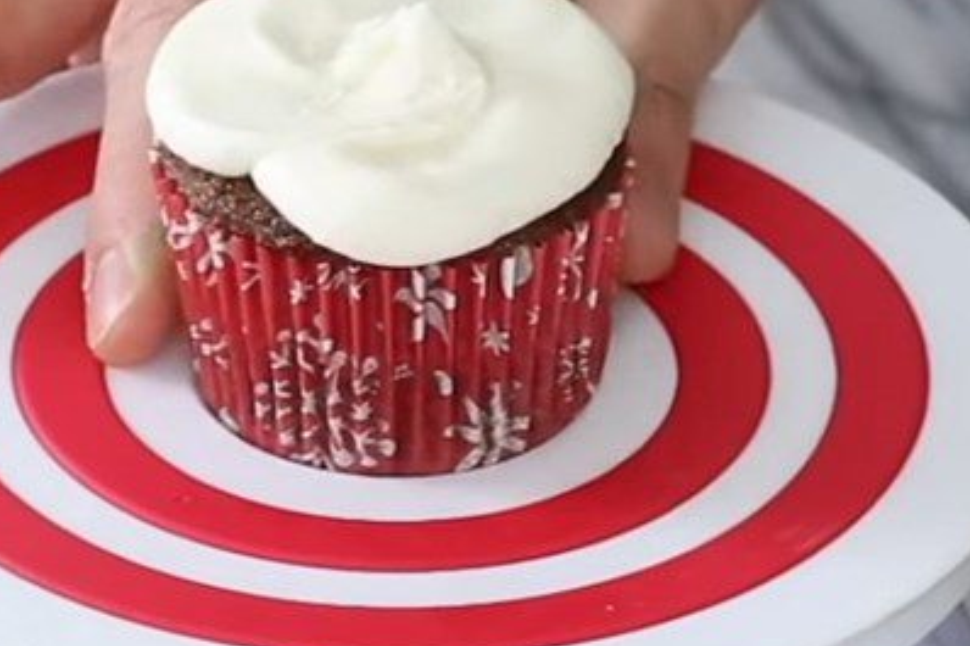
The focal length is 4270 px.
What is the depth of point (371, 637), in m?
0.570
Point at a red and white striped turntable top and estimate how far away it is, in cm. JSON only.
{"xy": [403, 591], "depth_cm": 58.0}
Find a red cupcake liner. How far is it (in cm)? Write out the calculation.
Position in the image: (396, 342)
Endpoints: (191, 337), (605, 347)
Size in pixels = √((605 − 191)² + (347 − 337)²) = 414 px
Physical size ≈ 5.9 cm
Distance = focal length × physical size / size in pixels = 4270 × 5.9 / 414 = 60.9 cm
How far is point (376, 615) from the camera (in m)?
0.575
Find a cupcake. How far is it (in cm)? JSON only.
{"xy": [393, 208], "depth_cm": 58.8}
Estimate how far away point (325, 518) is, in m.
0.597
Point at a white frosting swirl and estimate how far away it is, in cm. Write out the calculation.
Position in the image: (393, 96)
Endpoints: (149, 81), (627, 115)
Size in pixels = √((627 − 149)² + (115 − 81)²) = 479 px
Physical size ≈ 6.8 cm
Distance = focal length × physical size / size in pixels = 4270 × 6.8 / 479 = 60.6 cm
